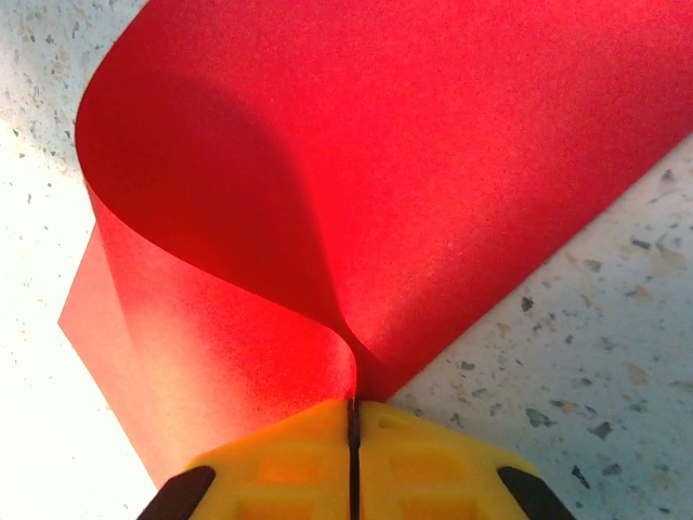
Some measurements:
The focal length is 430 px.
### How much deeper does the spot at pixel (186, 226) sit in the image than the spot at pixel (521, 308)? Tell me briefly.
Around 0.036 m deeper.

### Please report the distance between the lens and the spot at pixel (79, 272). Tell me briefly.
Maybe 0.139 m.

### If I'm looking through this camera, how far away is the spot at pixel (96, 21)? Answer in a sentence.
It's roughly 0.112 m from the lens.

### Give me the depth of the spot at pixel (474, 212). Tell me briefly.
About 0.073 m.

### Please verify whether the lens is less than 0.03 m from the spot at pixel (419, 443). True or false?
False

### Estimate the real-world distance between the spot at pixel (474, 212) and the spot at pixel (419, 443). Tell me briefly.
Best guess: 0.040 m.

### Work out how far the spot at pixel (543, 402) is from the camera's viewpoint. Answer in a sentence.
The spot at pixel (543, 402) sits about 0.074 m away.

